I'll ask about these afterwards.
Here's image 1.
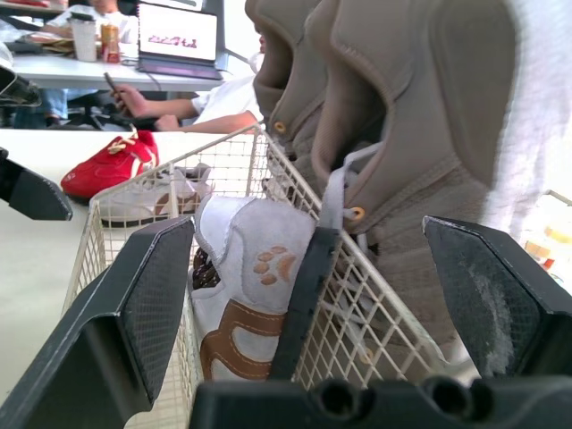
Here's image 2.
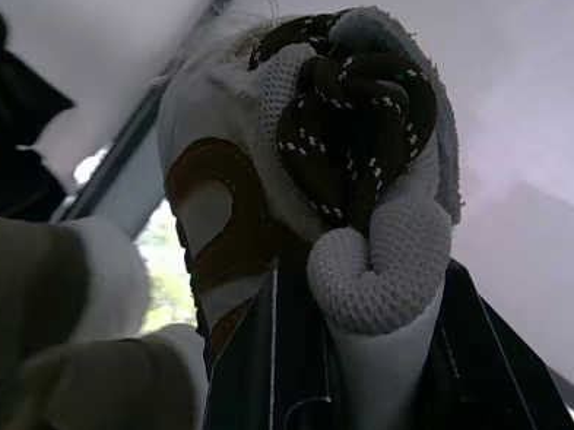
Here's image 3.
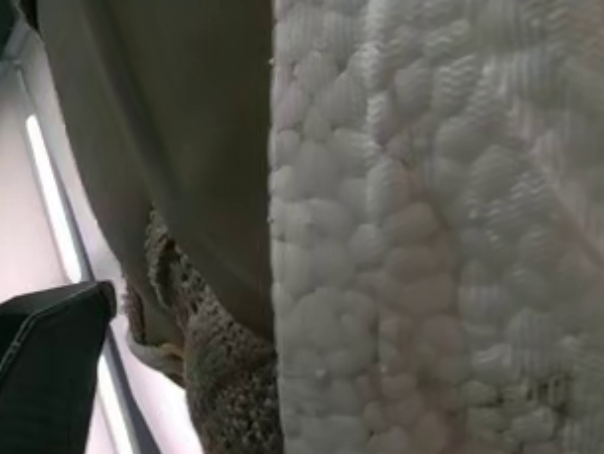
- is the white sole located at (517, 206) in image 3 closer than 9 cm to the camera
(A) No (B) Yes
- (B) Yes
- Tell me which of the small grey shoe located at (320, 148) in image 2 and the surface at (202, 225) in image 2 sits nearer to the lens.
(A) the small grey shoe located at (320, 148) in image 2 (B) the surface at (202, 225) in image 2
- (A) the small grey shoe located at (320, 148) in image 2
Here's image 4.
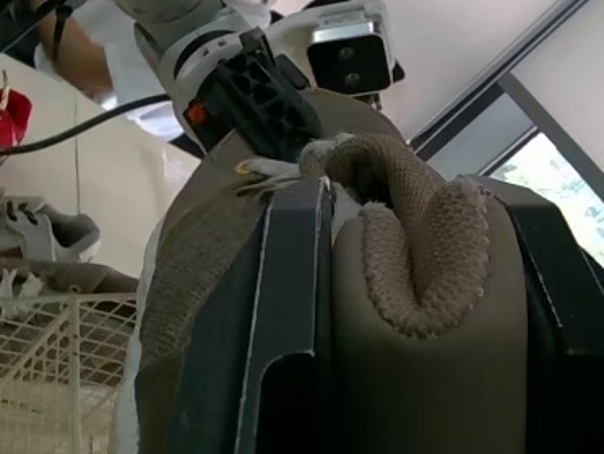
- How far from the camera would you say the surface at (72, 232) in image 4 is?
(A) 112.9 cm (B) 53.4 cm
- (B) 53.4 cm
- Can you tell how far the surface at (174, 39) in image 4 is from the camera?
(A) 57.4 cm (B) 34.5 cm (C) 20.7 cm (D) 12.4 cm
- (B) 34.5 cm
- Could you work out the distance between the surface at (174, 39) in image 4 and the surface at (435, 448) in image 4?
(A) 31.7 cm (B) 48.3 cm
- (A) 31.7 cm
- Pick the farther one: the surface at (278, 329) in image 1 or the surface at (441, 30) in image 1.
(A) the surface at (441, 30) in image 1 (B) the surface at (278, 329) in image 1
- (B) the surface at (278, 329) in image 1
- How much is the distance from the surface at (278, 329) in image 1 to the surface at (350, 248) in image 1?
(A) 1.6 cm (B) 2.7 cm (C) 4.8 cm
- (C) 4.8 cm
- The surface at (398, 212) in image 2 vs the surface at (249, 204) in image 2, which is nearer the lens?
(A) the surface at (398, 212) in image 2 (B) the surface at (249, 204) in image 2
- (A) the surface at (398, 212) in image 2
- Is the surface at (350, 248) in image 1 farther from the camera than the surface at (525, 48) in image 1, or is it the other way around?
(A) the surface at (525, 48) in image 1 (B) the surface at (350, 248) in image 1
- (B) the surface at (350, 248) in image 1
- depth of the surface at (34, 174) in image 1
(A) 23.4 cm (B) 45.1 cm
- (A) 23.4 cm
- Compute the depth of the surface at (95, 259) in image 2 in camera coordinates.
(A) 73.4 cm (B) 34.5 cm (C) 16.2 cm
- (B) 34.5 cm
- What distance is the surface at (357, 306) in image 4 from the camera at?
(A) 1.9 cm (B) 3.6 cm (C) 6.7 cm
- (C) 6.7 cm
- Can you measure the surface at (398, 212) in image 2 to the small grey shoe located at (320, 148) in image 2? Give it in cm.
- 1.9 cm.
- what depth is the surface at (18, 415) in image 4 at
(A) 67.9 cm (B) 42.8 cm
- (B) 42.8 cm
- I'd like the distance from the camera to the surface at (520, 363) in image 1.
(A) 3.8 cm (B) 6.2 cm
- (B) 6.2 cm
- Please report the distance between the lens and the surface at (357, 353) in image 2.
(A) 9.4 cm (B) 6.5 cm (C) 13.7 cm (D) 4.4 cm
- (B) 6.5 cm
